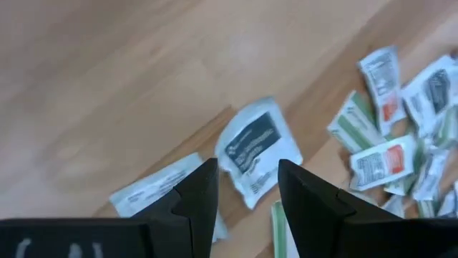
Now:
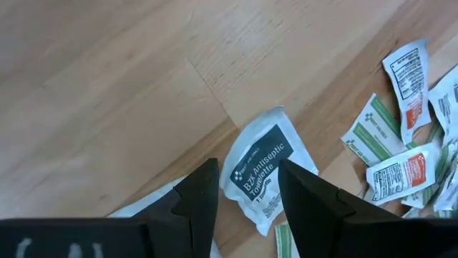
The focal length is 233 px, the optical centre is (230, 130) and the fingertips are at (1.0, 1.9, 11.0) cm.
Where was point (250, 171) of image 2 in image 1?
[242, 149]
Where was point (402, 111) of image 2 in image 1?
[379, 106]
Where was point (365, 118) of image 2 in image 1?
[347, 111]
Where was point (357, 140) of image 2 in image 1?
[341, 130]
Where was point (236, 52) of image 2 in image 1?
[237, 50]
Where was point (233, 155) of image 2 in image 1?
[228, 132]
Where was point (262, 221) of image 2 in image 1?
[250, 196]
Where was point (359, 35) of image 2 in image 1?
[338, 40]
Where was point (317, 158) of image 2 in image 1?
[304, 144]
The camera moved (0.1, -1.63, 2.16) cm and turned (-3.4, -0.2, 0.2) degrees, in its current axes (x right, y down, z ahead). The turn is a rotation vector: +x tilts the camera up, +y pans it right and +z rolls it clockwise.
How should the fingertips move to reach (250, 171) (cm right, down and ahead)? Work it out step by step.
Match in image 1: (242, 149)
Lens distortion: small
With the camera's turn undone = (242, 149) rotated by (3.4, 0.2, -0.2) degrees = (243, 135)
Shift in y = 135 − 171 = -36 px
Pixels from centre = 135 − 130 = 5 px
Depth = (focal length × move down − pixels from centre × move ahead) / shift = (233 × (-1.63) − 5 × 2.16) / (-36) = (-379.79 − 10.8) / (-36) = -390.59 / (-36) = 10.8 cm
Right of the camera = (x − centre x) × depth / focal length = (250 − 230) × 10.8 / 233 = 0.9 cm
Down from the camera = (y − centre y) × depth / focal length = (171 − 130) × 10.8 / 233 = 1.9 cm
Offset = (right, down, depth) − fingertips = (0.9, 1.9, 10.8) − (1.0, 1.9, 11.0) = (-0.1, 0.0, -0.2) cm
Between the fingers? yes
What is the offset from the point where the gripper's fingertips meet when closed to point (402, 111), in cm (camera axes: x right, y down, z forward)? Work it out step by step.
Match in image 1: (379, 106)
Lens distortion: small
With the camera's turn undone = (379, 106) rotated by (3.4, 0.2, -0.2) degrees = (381, 91)
Shift in x = 381 − 402 = -21 px
Pixels from centre = 381 − 230 = 151 px
Depth = (focal length × move right − pixels from centre × move ahead) / shift = (233 × 0.1 − 151 × 2.16) / (-21) = (23.3 − 326.16) / (-21) = -302.86 / (-21) = 14.4 cm
Right of the camera ≈ 10.8 cm
Down from the camera ≈ -1.2 cm
Offset = (right, down, depth) − fingertips = (10.8, -1.2, 14.4) − (1.0, 1.9, 11.0) = (9.8, -3.1, 3.4) cm
Between the fingers? no
